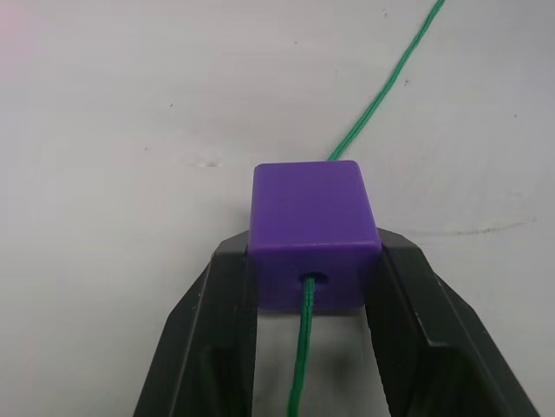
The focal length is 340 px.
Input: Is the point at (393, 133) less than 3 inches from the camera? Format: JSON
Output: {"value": false}
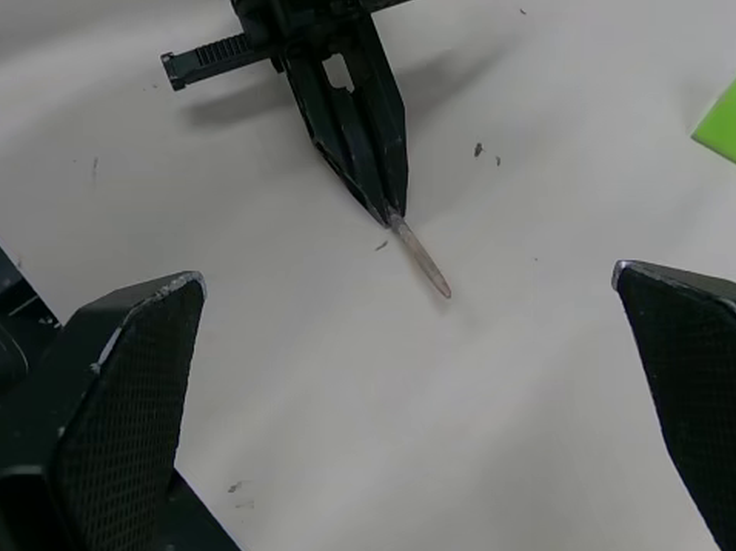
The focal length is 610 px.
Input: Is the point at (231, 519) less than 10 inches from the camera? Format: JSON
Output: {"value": true}
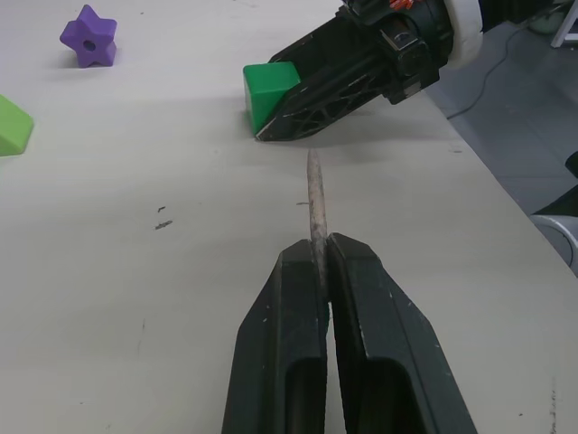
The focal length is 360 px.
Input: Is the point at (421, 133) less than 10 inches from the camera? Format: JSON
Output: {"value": true}
